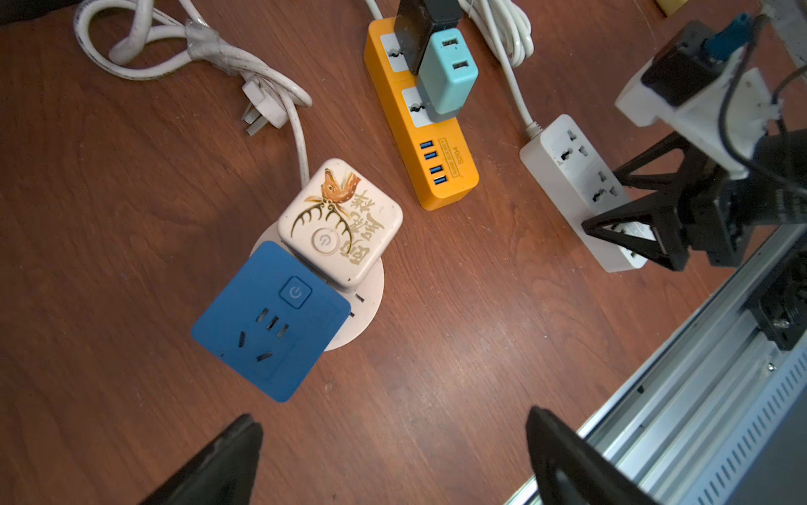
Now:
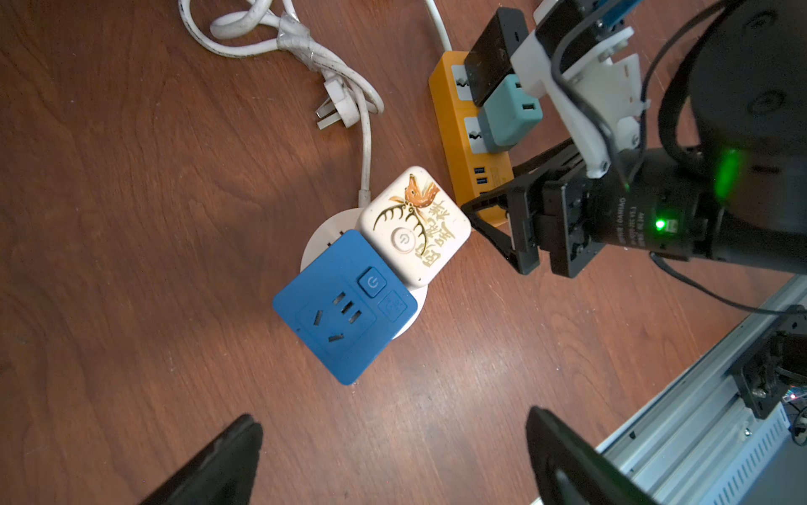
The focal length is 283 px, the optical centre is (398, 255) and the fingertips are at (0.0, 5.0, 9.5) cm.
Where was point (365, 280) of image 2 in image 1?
[287, 291]
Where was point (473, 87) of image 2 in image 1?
[408, 55]
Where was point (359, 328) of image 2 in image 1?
[288, 341]
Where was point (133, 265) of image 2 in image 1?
[85, 311]
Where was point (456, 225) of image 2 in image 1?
[383, 214]
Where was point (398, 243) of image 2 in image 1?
[319, 246]
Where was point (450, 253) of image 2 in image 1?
[380, 245]
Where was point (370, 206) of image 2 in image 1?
[285, 212]
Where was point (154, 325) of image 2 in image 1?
[116, 365]
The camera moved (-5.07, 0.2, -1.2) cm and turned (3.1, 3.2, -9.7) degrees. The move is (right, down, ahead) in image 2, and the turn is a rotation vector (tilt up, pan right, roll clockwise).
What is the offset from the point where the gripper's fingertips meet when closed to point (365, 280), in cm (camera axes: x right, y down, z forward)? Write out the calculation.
In image 1: (287, 291)
Lens distortion: small
Without the rotation = (287, 291) rotated by (-3.1, -3.2, 9.7) degrees = (262, 286)
Shift in x = 262 - 365 = -103 px
Pixels from centre = 262 - 398 = -136 px
Depth = (focal length * move right - pixels from centre * move ahead) / shift = (283 * (-5.07) - (-136) * (-1.2)) / (-103) = (-1434.81 - 163.2) / (-103) = -1598.01 / (-103) = 15.5 cm
Right of the camera = (x - centre x) * depth / focal length = (365 - 398) * 15.5 / 283 = -1.8 cm
Down from the camera = (y - centre y) * depth / focal length = (280 - 255) * 15.5 / 283 = 1.4 cm
From the fingertips = (right, down, depth) - fingertips = (-1.8, 1.4, 15.5) - (0.0, 5.0, 9.5) = (-1.8, -3.6, 6.0) cm
Would the fingertips close on that exact spot? no
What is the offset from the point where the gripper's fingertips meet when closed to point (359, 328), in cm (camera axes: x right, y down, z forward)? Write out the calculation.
In image 1: (288, 341)
Lens distortion: small
Without the rotation = (288, 341) rotated by (-3.1, -3.2, 9.7) degrees = (252, 338)
Shift in x = 252 - 359 = -107 px
Pixels from centre = 252 - 398 = -146 px
Depth = (focal length * move right - pixels from centre * move ahead) / shift = (283 * (-5.07) - (-146) * (-1.2)) / (-107) = (-1434.81 - 175.2) / (-107) = -1610.01 / (-107) = 15.0 cm
Right of the camera ≈ -2.1 cm
Down from the camera ≈ 3.6 cm
From the fingertips = (right, down, depth) - fingertips = (-2.1, 3.6, 15.0) - (0.0, 5.0, 9.5) = (-2.1, -1.4, 5.5) cm
Would the fingertips close on that exact spot? no
